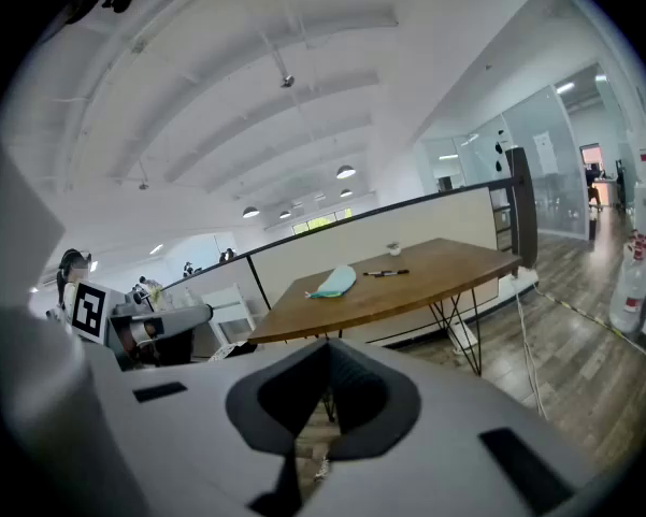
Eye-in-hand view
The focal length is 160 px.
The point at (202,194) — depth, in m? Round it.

4.27

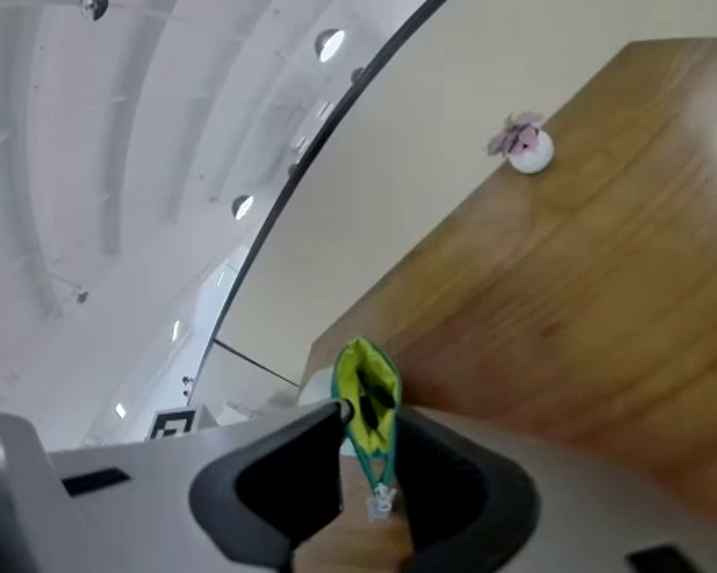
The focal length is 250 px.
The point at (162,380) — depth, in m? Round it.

4.24

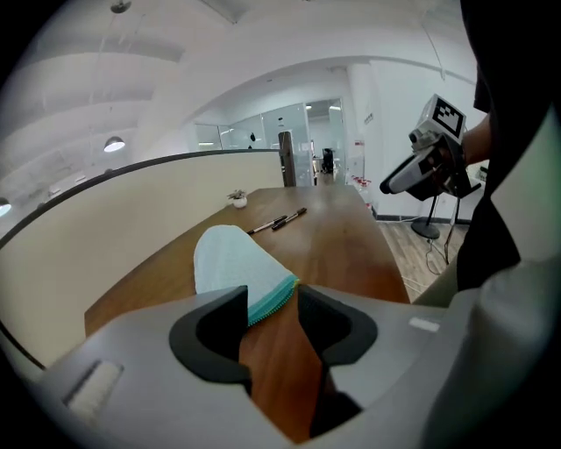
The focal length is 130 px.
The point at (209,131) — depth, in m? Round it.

3.26

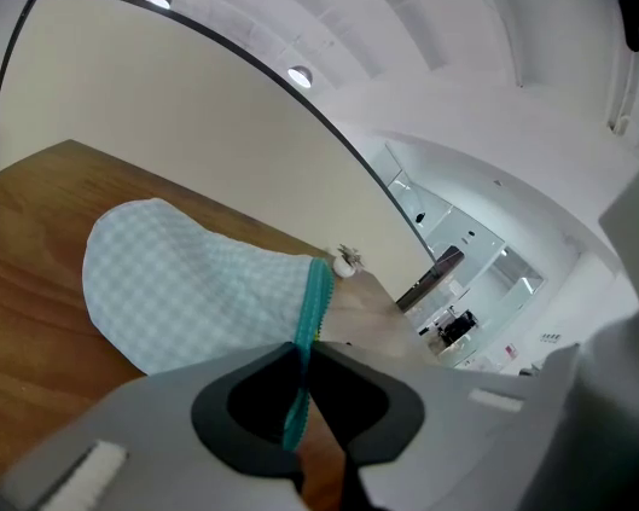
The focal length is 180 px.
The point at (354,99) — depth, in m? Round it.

3.21

